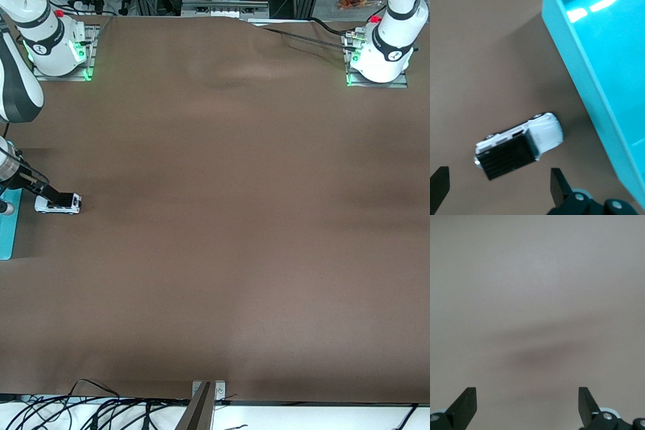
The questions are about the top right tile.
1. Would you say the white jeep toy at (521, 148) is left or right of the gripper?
Right.
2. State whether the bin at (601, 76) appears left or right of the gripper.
Right.
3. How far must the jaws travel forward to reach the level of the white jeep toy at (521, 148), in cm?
6.3 centimetres.
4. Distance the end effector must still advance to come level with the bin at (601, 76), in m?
0.100 metres.
